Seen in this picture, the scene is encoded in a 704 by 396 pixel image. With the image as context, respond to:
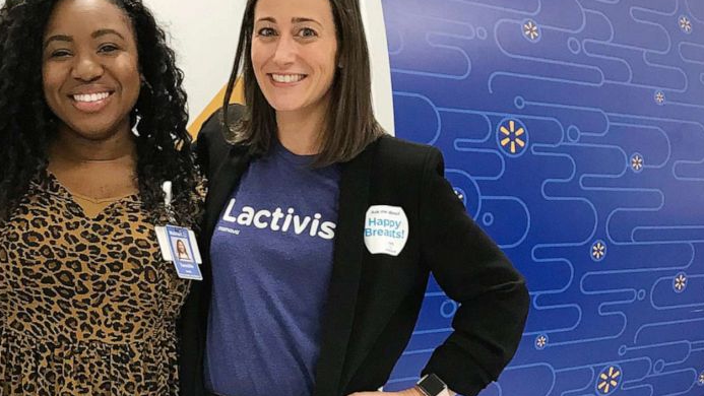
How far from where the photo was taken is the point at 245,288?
148cm

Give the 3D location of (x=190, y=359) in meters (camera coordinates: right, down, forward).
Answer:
(-0.28, 0.28, 1.53)

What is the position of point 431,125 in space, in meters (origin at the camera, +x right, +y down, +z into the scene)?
(0.16, -0.15, 1.81)

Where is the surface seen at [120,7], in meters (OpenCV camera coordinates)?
(-0.41, -0.34, 1.56)

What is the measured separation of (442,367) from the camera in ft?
4.99

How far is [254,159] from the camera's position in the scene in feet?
5.17

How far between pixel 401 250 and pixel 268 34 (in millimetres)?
422

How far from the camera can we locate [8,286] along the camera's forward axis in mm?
1463

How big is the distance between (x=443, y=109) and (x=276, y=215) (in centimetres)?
52

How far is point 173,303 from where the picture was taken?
154 centimetres

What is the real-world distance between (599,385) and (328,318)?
3.65 ft

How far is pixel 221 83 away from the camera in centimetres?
188

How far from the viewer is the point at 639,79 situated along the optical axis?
2346mm

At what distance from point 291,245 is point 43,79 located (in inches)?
20.7

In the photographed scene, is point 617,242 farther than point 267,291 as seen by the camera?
Yes

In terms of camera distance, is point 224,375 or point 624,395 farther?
point 624,395

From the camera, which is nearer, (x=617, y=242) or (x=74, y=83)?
(x=74, y=83)

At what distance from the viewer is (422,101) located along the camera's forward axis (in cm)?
180

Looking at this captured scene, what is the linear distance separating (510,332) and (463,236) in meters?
0.19

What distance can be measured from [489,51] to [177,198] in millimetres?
778

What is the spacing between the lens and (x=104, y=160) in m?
1.58
